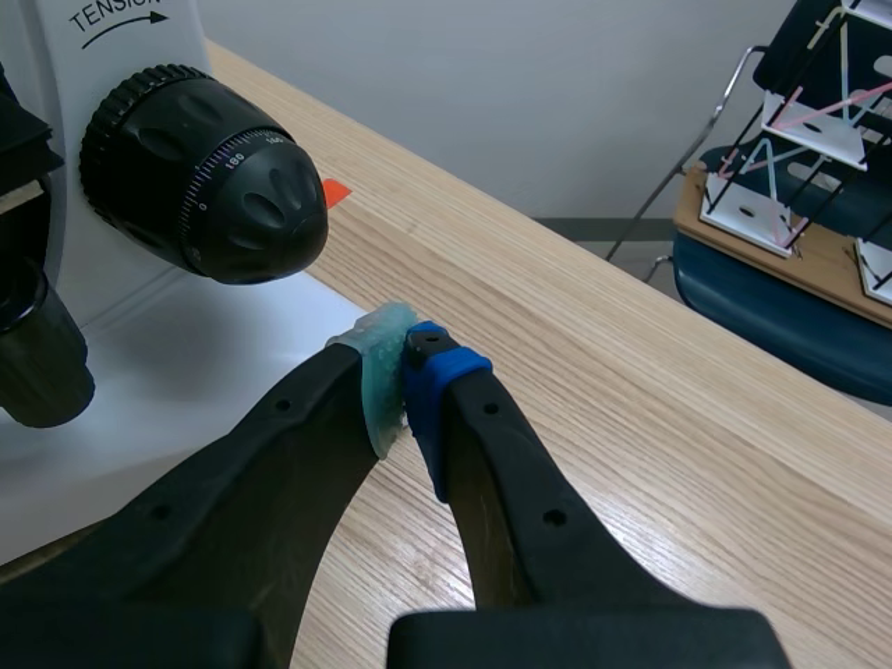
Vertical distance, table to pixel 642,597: 18.6cm
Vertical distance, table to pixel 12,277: 13.6cm
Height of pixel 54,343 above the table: 11.9cm
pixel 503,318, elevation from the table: 0.0cm
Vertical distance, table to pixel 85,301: 8.0cm
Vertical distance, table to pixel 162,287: 6.9cm
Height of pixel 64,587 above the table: 17.7cm
